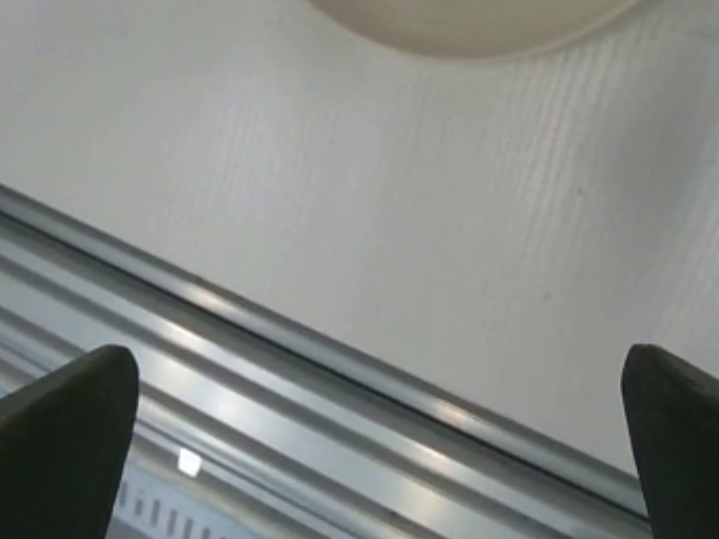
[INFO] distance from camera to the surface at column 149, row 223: 41.0 cm
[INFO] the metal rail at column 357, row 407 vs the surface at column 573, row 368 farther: the metal rail at column 357, row 407
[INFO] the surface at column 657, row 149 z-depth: 29.9 cm
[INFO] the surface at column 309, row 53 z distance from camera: 34.9 cm
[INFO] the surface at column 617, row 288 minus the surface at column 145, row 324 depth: -10.6 cm
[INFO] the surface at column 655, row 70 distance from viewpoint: 29.2 cm
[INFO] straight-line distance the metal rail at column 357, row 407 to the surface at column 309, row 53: 16.2 cm
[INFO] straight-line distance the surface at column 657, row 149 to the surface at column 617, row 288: 5.6 cm
